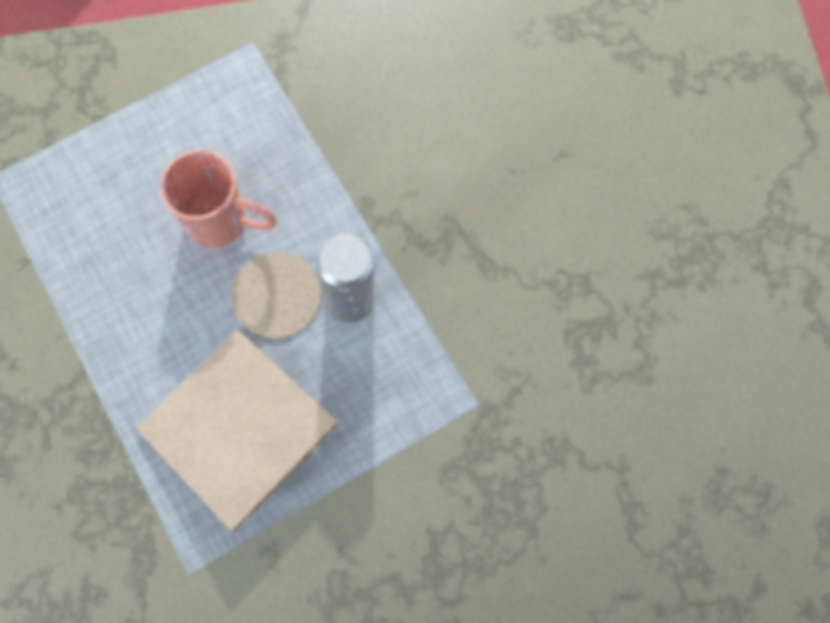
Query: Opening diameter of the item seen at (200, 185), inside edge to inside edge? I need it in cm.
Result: 6.9cm.
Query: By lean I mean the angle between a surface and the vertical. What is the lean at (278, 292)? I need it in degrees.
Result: 90 degrees.
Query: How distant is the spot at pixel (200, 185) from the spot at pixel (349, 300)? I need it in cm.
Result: 23.0cm.
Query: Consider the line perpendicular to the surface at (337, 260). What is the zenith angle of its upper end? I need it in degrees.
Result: 0 degrees.
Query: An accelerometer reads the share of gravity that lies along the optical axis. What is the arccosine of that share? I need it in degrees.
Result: 16 degrees.
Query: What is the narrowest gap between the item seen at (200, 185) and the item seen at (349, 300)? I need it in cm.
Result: 7.5cm.
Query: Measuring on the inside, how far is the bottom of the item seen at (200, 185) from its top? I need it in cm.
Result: 8.6cm.
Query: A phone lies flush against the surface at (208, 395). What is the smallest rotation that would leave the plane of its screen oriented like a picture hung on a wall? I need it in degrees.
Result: 77 degrees.
